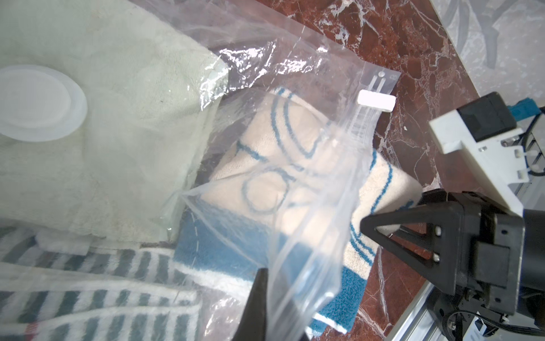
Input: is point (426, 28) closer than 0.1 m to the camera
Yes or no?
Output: no
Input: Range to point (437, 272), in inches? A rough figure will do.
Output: 6 in
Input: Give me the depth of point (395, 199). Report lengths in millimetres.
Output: 189 mm
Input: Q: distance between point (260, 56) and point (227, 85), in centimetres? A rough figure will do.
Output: 6 cm
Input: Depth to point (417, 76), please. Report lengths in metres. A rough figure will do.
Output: 0.31 m
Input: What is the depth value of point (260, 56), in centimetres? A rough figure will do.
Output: 22 cm
